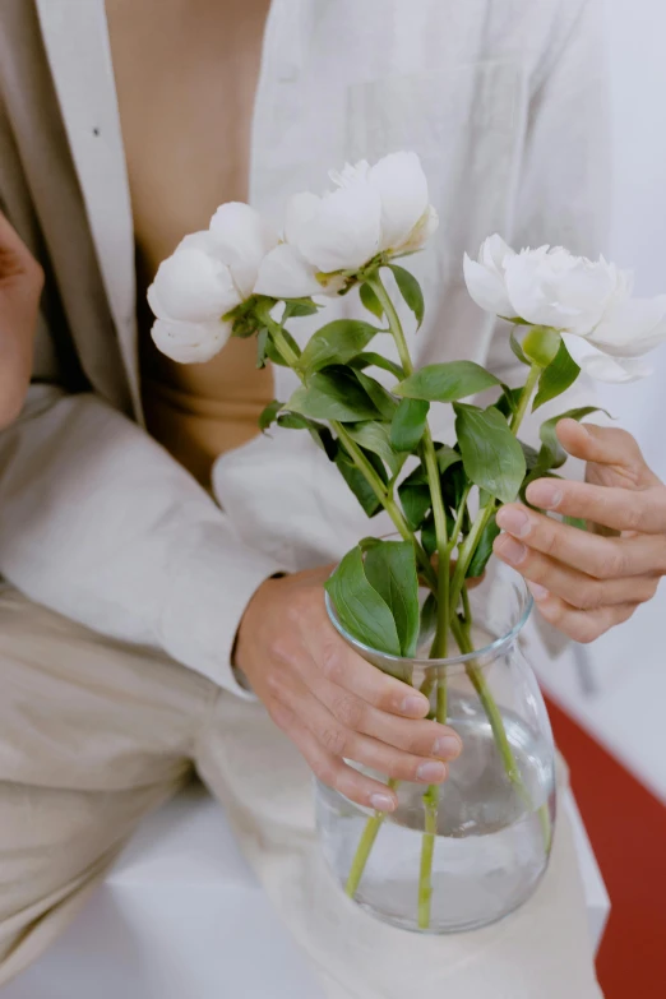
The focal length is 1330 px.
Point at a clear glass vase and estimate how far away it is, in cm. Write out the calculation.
Position in the image: (477, 792)
Edge pixels: (416, 928), (518, 576)
Span in pixels = √((518 − 416)² + (928 − 576)²) = 366 px
True span ≈ 21.0 cm
Depth = focal length × true span / span in pixels = 1330 × 21.0 / 366 = 76.3 cm
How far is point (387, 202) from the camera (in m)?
0.624
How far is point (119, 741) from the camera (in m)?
0.942
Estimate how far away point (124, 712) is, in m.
0.965
